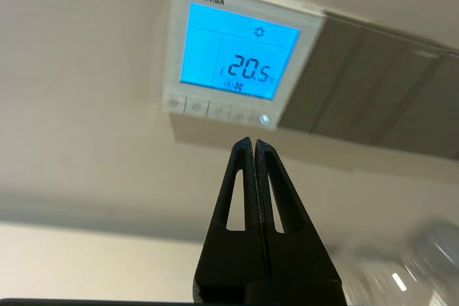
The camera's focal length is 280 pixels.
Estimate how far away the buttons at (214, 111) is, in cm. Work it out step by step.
Actual size ≈ 1.5 cm
Opposite edges: (207, 110), (229, 114)
Size in the image = √((229 - 207)² + (114 - 110)²) = 22 px
Depth = focal length × actual size / size in the image = 280 × 1.5 / 22 = 19.1 cm
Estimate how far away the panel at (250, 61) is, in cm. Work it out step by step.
Actual size ≈ 8.4 cm
Opposite edges: (166, 48), (301, 70)
Size in the image = √((301 - 166)² + (70 - 48)²) = 137 px
Depth = focal length × actual size / size in the image = 280 × 8.4 / 137 = 17.2 cm
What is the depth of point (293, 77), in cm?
17.8
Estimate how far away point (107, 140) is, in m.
0.238
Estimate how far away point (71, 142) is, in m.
0.239
